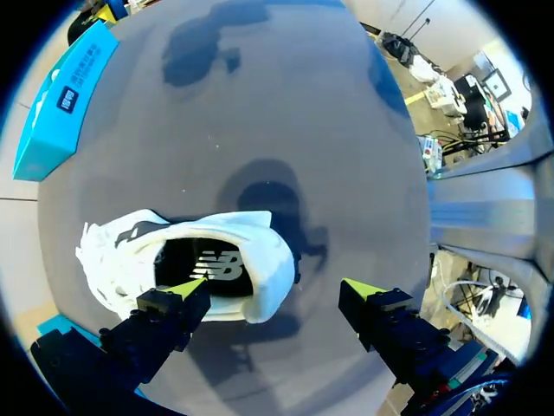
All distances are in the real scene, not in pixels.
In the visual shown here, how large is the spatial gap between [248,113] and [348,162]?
0.139m

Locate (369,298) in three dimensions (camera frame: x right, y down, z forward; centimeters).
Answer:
(4.4, 4.1, 7.1)

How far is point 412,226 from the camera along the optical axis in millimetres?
216

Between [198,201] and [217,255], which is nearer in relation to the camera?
[217,255]

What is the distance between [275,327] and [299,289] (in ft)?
0.205

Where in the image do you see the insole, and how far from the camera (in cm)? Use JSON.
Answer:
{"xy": [212, 264], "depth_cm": 16.3}

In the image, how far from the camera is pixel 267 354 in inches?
8.00

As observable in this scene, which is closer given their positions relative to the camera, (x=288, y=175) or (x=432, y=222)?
(x=288, y=175)

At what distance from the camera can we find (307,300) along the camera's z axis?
0.207 m

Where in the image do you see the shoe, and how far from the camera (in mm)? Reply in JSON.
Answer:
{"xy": [264, 269], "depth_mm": 94}

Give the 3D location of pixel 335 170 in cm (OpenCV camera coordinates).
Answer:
(7.2, -5.0, 21.0)

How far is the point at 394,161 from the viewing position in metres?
0.215

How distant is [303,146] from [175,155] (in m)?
0.160

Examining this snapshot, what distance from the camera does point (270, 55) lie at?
206 millimetres

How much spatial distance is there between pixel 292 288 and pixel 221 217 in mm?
116

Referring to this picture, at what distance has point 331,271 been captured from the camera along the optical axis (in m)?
0.208

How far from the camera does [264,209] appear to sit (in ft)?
0.671

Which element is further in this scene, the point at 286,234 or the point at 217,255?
the point at 286,234

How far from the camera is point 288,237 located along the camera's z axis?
0.675 ft
